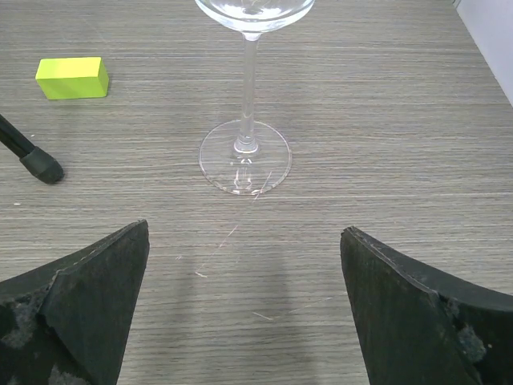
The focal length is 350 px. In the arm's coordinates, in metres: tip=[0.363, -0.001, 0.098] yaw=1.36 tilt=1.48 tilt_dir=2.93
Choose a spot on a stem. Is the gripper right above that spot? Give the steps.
Stem: at (244, 143)
Where the gripper would land: (238, 296)
Error right in the image ≈ 0.003 m
Error up in the image ≈ 0.111 m
Image right, in the arm's axes = (cos(yaw), sin(yaw)) = (cos(1.36), sin(1.36)) = (0.209, 0.978)
Image up, in the arm's axes = (-sin(yaw), cos(yaw)) = (-0.978, 0.209)
Move = error right × image right + error up × image up = 0.003 × (0.209, 0.978) + 0.111 × (-0.978, 0.209) = (-0.108, 0.026) m
New position = tip + move = (0.363, -0.001) + (-0.108, 0.026) = (0.255, 0.025) m
Distance to move = √((-0.108)² + 0.026²) = 0.111 m
Lined up (within 0.02 m)? 0.111 ≥ 0.02, so no
